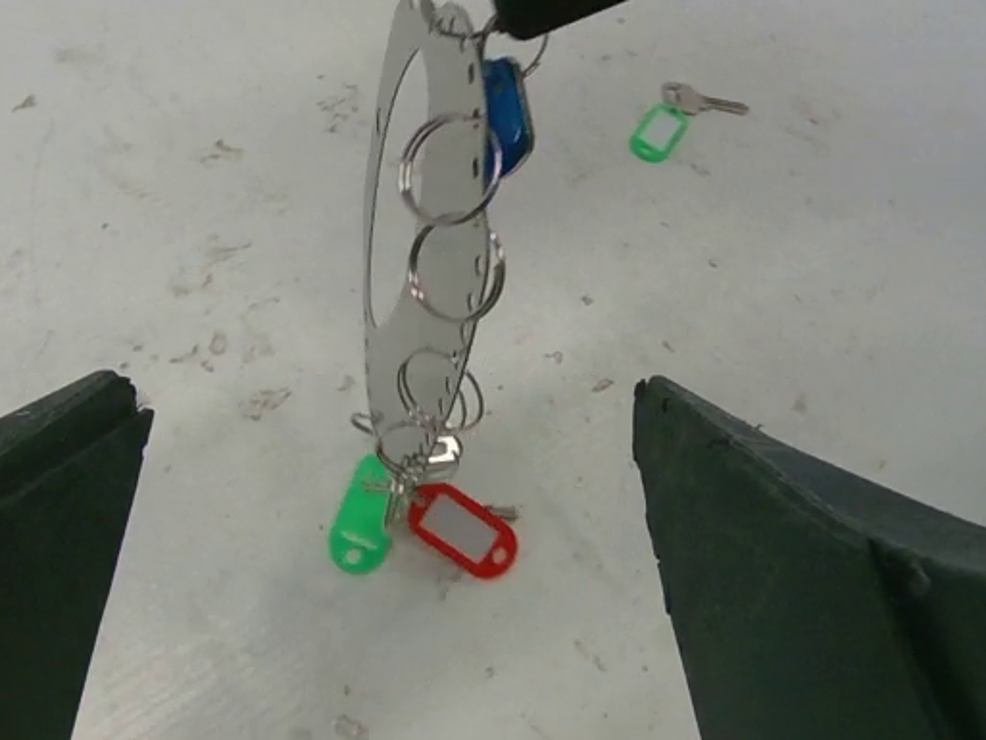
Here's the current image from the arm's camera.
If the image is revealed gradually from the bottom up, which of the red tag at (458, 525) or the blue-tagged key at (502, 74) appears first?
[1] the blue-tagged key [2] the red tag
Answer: 2
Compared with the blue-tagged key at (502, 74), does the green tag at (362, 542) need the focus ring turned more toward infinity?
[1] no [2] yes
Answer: 2
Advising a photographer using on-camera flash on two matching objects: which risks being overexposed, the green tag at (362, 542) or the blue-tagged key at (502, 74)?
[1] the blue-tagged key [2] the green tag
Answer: 1
